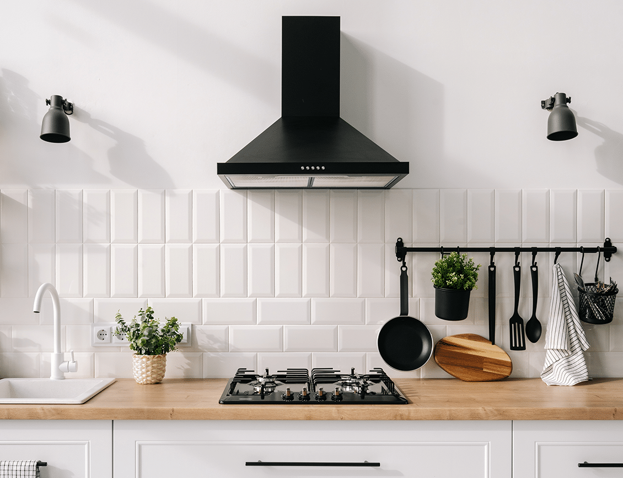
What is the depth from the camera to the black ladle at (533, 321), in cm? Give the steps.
Edge pixels: (533, 250), (533, 342)
Actual size across the line of sight ~ 41.9 cm
Size in the image = 342 - 250 = 92 px
Focal length ~ 450 px
Distance = focal length * actual size / size in the image = 450 * 41.9 / 92 = 204.9 cm
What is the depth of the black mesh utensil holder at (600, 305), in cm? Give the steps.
Edge pixels: (594, 282), (594, 324)
Actual size across the line of sight ~ 18.0 cm
Size in the image = 324 - 282 = 42 px
Distance = focal length * actual size / size in the image = 450 * 18.0 / 42 = 192.9 cm
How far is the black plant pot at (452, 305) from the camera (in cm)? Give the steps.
Edge pixels: (434, 303), (469, 303)
Actual size across the line of sight ~ 14.7 cm
Size in the image = 469 - 434 = 35 px
Distance = focal length * actual size / size in the image = 450 * 14.7 / 35 = 189.0 cm
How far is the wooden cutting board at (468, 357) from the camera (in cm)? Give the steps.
Edge pixels: (434, 358), (510, 358)
Actual size across the line of sight ~ 34.1 cm
Size in the image = 510 - 434 = 76 px
Distance = focal length * actual size / size in the image = 450 * 34.1 / 76 = 201.9 cm
